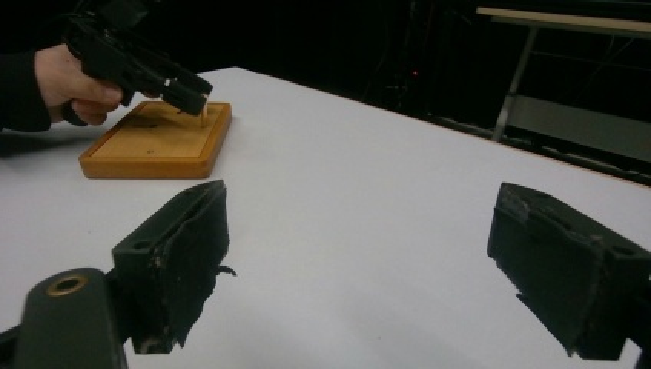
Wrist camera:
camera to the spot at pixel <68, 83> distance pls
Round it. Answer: 33 cm
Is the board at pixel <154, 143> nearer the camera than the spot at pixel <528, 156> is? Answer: Yep
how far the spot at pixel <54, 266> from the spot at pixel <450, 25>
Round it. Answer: 164 cm
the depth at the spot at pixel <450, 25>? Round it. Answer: 147 cm
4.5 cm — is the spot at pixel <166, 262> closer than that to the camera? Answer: Nope
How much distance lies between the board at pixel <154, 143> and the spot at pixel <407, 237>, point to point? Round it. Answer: 27 cm
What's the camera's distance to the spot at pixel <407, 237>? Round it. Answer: 28 cm
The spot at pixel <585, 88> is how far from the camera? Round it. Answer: 147 cm
